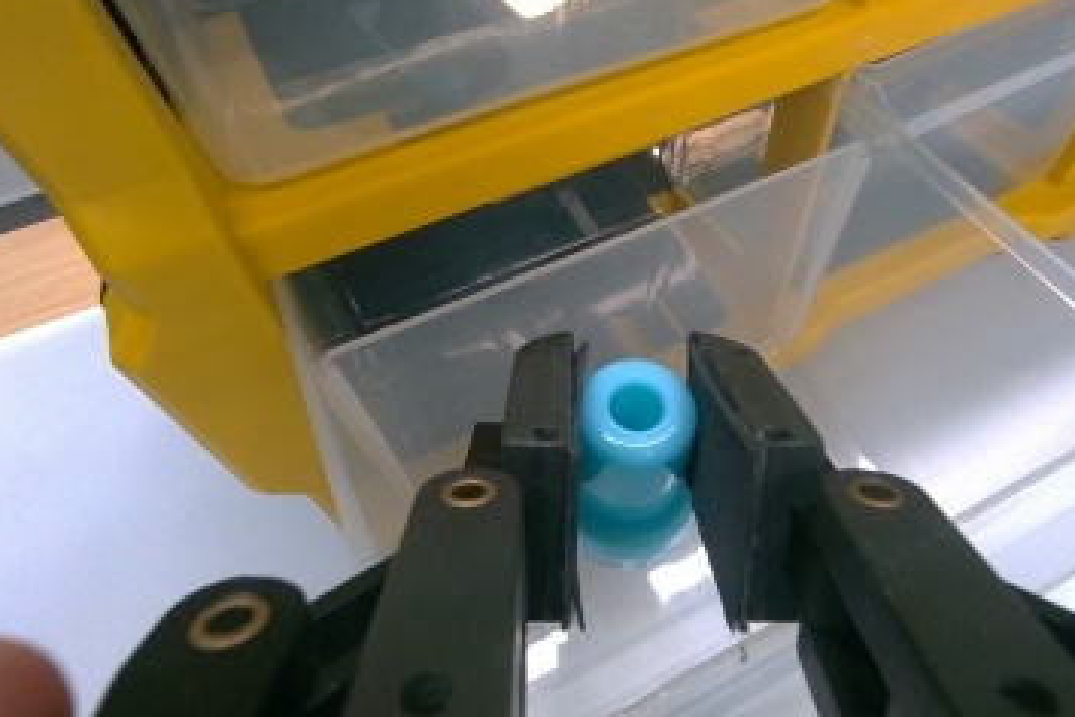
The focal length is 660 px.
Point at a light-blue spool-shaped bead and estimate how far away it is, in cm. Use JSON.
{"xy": [639, 405], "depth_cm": 10.6}
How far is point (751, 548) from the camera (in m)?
0.079
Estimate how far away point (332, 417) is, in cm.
10.7
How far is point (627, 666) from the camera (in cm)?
17.1
